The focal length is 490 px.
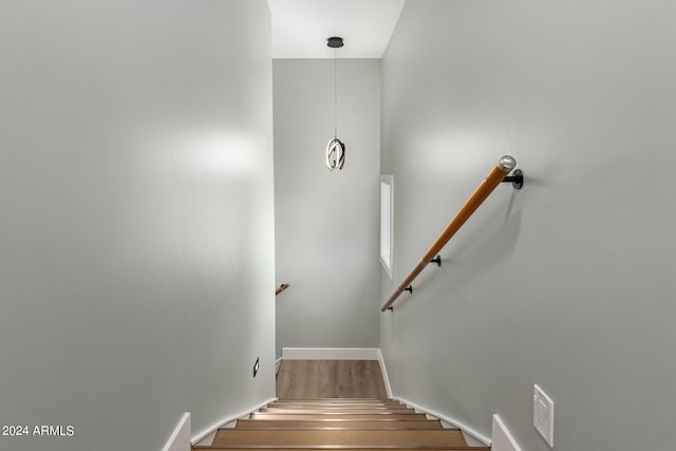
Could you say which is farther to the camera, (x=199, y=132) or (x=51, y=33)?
(x=199, y=132)

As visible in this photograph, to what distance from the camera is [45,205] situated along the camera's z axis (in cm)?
88

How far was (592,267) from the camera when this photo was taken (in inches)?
40.4

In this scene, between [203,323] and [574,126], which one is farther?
[203,323]

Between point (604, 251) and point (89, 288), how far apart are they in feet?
3.45

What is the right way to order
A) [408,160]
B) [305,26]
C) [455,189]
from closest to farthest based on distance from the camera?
[455,189]
[408,160]
[305,26]

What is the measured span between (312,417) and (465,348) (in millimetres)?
1205

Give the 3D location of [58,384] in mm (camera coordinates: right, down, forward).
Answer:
(-531, 303, 937)

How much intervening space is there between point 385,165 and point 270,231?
70.6 inches

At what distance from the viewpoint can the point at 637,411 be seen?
0.88m

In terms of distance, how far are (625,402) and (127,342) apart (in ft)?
3.62

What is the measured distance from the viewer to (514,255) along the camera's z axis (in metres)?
1.45

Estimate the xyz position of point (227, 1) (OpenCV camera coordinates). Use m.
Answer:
(-0.50, -1.02, 2.24)

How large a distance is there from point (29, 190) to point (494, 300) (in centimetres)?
135

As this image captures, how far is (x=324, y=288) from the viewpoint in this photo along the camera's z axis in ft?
18.7

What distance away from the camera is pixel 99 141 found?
105 centimetres

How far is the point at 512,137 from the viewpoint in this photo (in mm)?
1461

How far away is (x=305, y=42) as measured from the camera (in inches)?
190

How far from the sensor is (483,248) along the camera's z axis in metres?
1.75

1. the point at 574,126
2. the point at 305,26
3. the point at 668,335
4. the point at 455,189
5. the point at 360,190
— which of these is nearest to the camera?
the point at 668,335

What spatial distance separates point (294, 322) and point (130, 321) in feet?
15.1

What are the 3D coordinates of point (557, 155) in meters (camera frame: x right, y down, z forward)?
(0.52, -0.16, 1.17)

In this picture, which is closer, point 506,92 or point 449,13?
point 506,92
